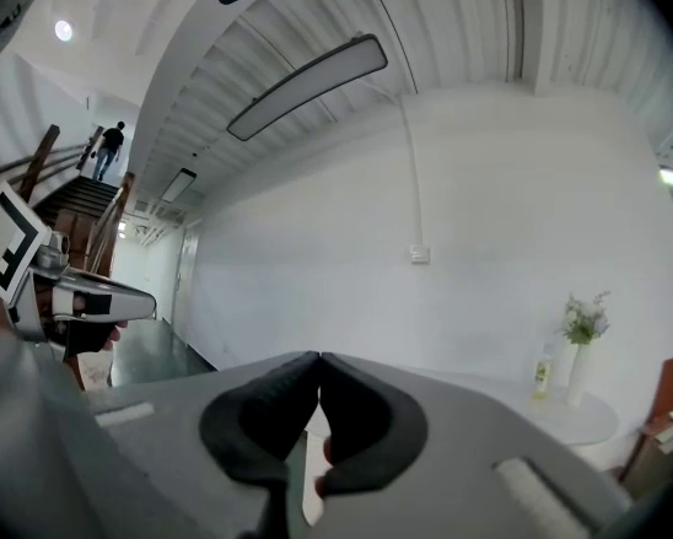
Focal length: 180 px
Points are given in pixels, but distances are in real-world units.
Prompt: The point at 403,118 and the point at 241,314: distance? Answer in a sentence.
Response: The estimated distance from the point at 241,314 to the point at 403,118 is 7.0ft.

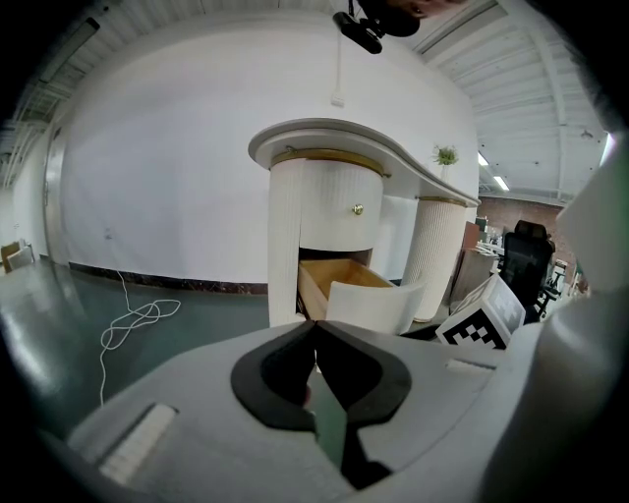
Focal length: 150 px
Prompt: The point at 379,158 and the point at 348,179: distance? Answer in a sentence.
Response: The estimated distance from the point at 348,179 to the point at 379,158 is 0.3ft.

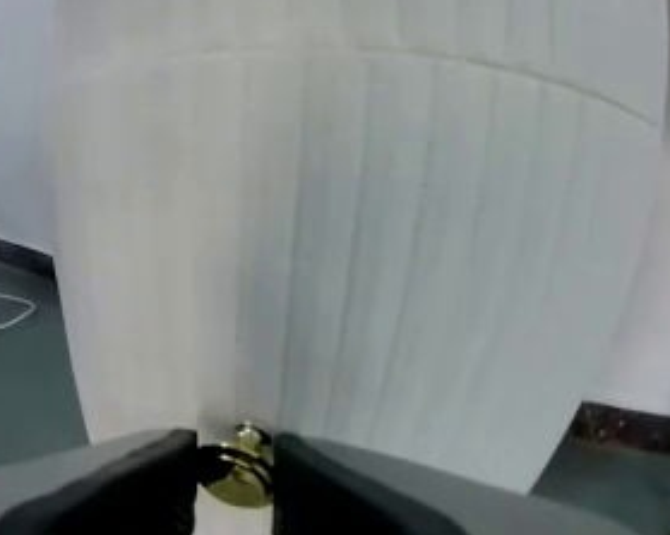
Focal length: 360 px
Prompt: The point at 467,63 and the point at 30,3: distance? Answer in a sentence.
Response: The estimated distance from the point at 30,3 to the point at 467,63 is 4.1ft.

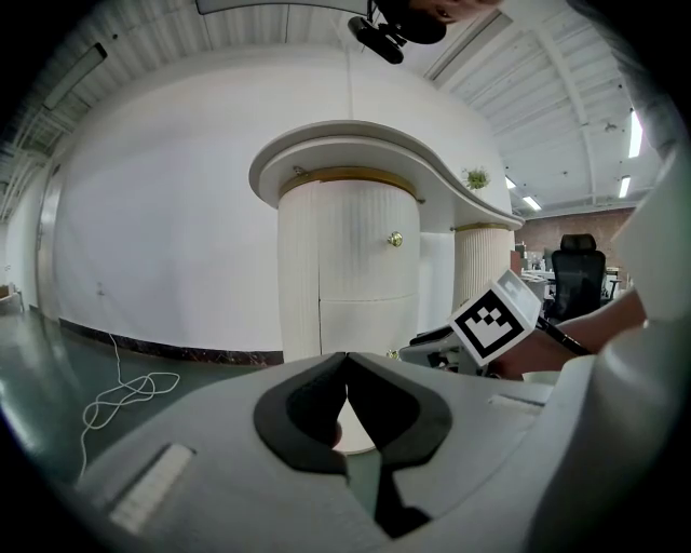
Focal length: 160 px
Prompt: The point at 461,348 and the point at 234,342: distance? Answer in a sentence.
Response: The estimated distance from the point at 234,342 to the point at 461,348 is 3.1ft.

